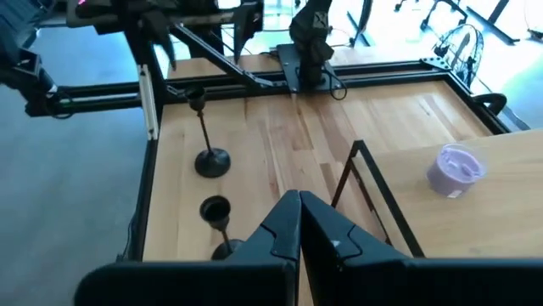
The spot at (27, 263) has a depth from the camera of 1173 millimeters.
The image puts the spot at (389, 231) at a depth of 299 millimeters.
The depth of the spot at (282, 143) is 572 millimeters.
